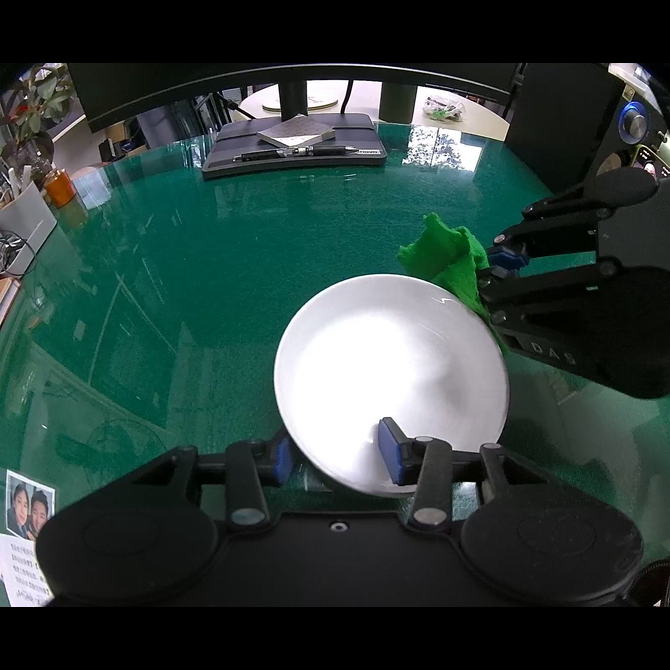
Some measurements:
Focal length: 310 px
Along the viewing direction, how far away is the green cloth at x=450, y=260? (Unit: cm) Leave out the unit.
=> 15.0
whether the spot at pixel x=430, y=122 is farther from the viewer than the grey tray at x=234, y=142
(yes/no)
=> yes
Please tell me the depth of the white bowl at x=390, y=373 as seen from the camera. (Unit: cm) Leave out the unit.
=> 15.6
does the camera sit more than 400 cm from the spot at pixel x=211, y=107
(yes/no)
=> no
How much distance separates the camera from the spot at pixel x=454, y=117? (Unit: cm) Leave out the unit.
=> 55.5
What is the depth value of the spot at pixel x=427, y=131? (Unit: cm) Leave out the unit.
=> 40.2
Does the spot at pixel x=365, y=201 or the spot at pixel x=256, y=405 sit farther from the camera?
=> spot at pixel x=365, y=201
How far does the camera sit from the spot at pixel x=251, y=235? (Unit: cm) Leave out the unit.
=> 25.8
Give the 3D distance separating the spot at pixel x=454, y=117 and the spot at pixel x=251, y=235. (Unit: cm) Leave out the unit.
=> 65.2
